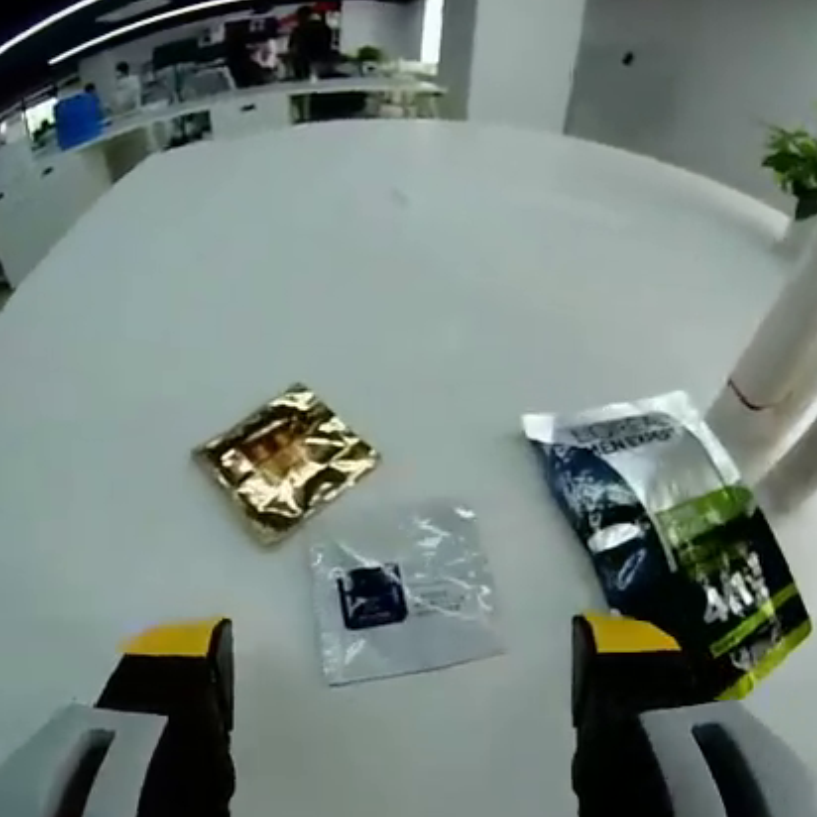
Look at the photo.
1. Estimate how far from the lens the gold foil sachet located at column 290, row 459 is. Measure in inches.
The camera is 7 in from the gold foil sachet located at column 290, row 459.
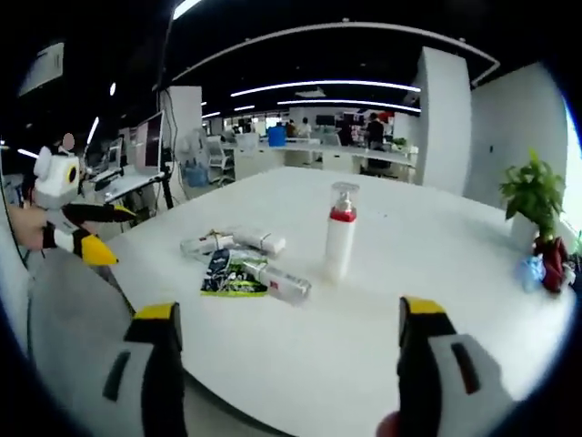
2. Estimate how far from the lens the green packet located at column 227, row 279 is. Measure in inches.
The camera is 12 in from the green packet located at column 227, row 279.
